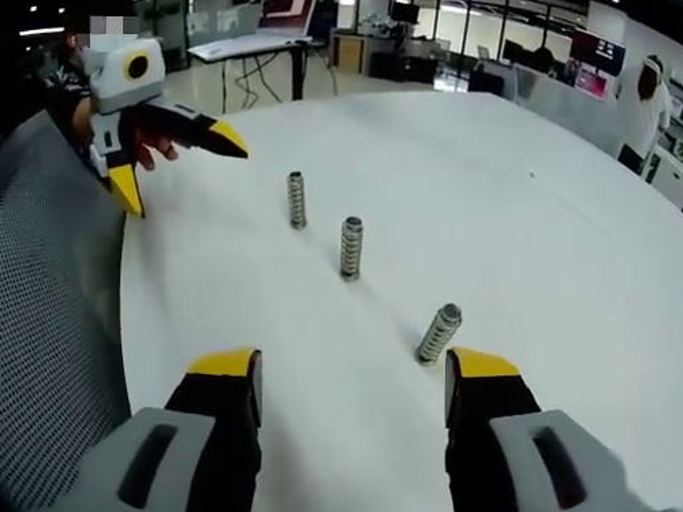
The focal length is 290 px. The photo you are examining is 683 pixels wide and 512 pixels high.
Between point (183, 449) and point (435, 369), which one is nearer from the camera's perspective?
point (183, 449)

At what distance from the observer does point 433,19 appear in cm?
402.7

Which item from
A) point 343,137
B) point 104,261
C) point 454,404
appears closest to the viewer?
point 454,404

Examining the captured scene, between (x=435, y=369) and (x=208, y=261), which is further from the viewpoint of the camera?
(x=208, y=261)

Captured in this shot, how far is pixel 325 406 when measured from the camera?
166 millimetres

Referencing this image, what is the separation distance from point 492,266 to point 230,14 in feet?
19.551

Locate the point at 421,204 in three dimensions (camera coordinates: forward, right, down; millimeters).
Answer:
(330, 95, -61)

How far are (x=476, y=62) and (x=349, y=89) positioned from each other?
266.9 cm

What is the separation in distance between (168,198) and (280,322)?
24.3 cm

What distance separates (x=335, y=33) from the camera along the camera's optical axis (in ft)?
13.649

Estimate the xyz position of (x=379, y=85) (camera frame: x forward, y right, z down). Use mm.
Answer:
(3970, 597, -2680)

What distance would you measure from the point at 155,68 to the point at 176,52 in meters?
5.802

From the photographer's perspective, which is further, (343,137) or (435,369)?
(343,137)

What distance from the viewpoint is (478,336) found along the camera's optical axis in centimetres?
20.4

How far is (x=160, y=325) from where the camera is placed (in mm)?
197

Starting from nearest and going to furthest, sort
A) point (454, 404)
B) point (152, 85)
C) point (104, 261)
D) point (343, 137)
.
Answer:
point (454, 404) → point (152, 85) → point (104, 261) → point (343, 137)

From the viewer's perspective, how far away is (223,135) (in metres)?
0.239

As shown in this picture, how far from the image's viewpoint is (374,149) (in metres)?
0.437

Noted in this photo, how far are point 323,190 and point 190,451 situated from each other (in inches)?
12.54

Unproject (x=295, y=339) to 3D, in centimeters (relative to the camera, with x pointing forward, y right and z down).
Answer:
(20.1, -3.3, 6.0)

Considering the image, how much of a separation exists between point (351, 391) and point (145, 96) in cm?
31.6

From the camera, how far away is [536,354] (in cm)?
18.7

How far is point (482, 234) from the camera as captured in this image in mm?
295
